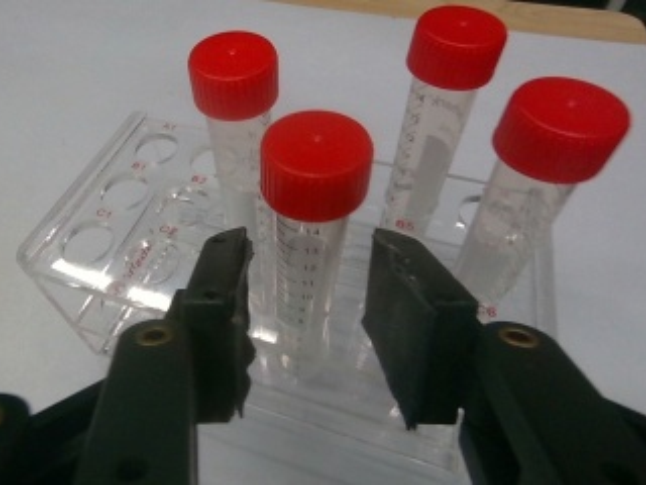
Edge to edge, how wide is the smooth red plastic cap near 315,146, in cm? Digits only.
1.6

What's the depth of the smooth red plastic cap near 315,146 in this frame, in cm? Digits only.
6.7

